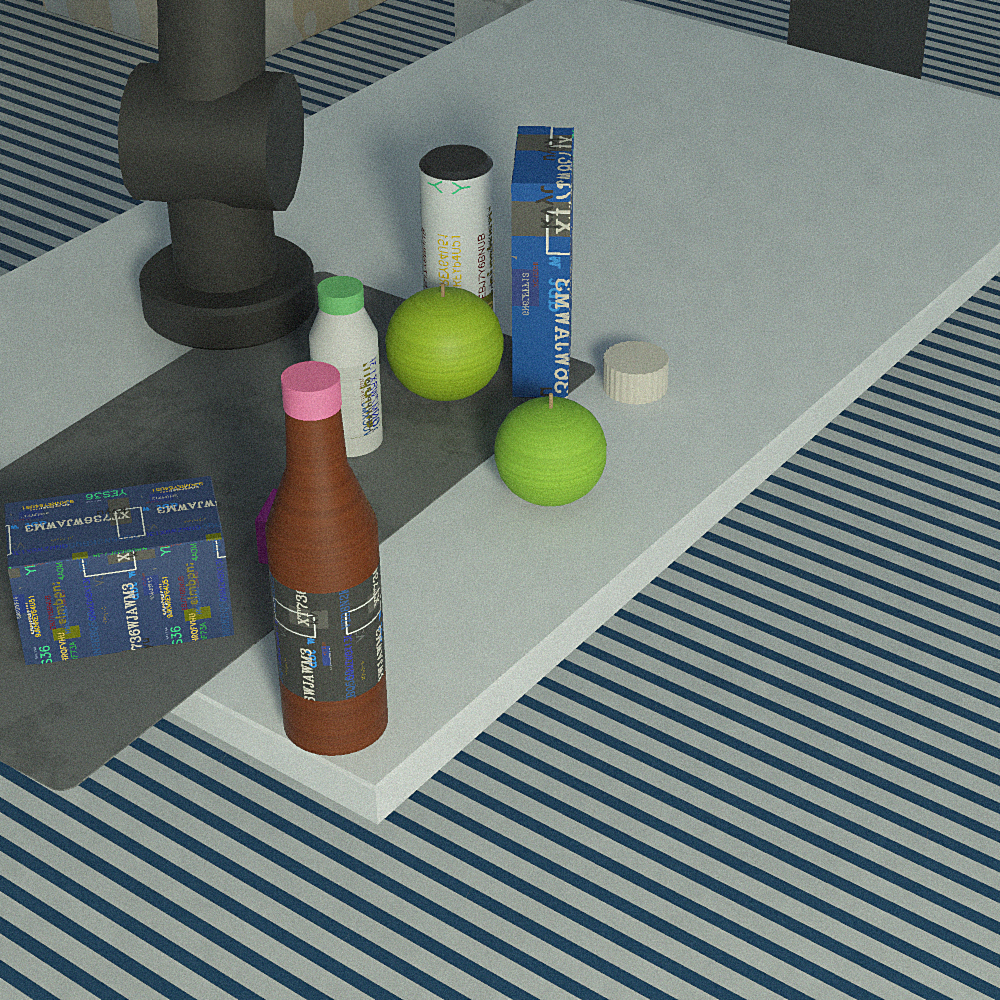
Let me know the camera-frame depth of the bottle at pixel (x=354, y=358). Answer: 1.34 meters
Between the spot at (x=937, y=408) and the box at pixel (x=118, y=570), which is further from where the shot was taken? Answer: the spot at (x=937, y=408)
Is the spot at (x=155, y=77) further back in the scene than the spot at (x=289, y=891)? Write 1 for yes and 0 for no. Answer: 0
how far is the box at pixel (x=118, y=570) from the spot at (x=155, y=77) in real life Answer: 0.43 meters
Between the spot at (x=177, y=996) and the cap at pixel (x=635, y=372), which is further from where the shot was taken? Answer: the spot at (x=177, y=996)
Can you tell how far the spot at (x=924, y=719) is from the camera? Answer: 2.09 meters
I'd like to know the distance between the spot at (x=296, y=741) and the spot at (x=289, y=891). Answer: 0.80 meters
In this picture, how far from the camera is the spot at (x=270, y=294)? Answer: 1.50 meters
